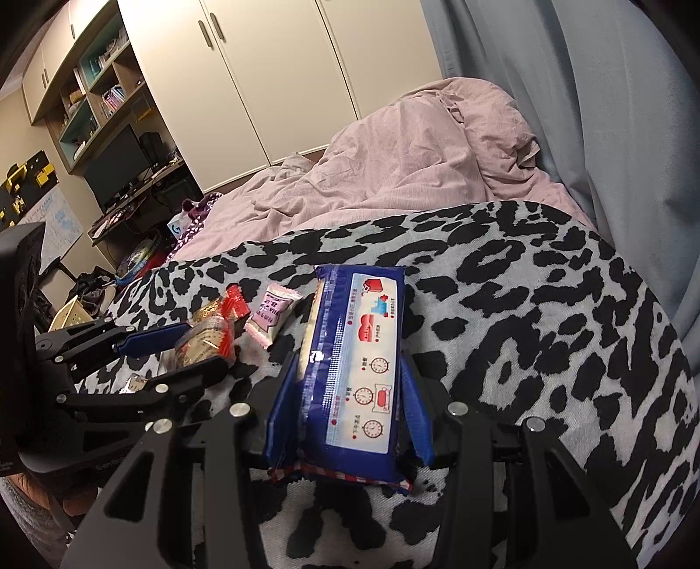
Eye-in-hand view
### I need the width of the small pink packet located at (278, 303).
2.1 cm

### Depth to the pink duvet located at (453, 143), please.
53.2 cm

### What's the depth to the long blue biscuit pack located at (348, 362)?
11.0 cm

